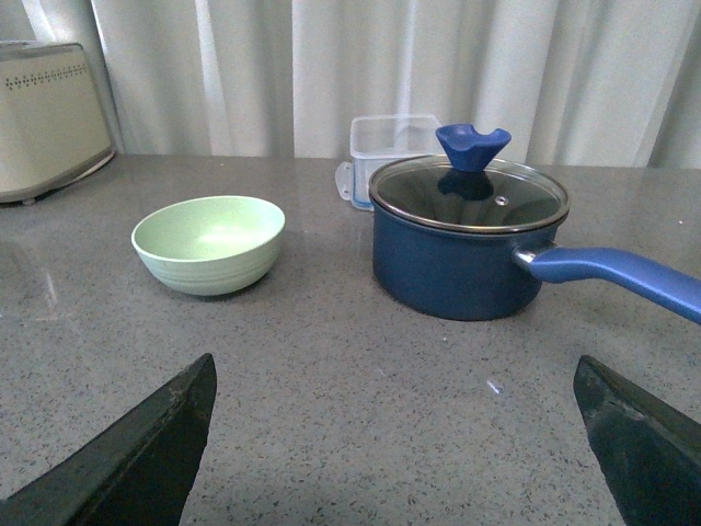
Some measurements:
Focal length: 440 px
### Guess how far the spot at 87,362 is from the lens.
12.5in

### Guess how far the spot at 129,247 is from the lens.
18.4in

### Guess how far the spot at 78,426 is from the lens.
10.5in

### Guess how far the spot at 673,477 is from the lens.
2.9in

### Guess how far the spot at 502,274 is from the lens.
12.8in

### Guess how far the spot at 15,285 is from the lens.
16.0in

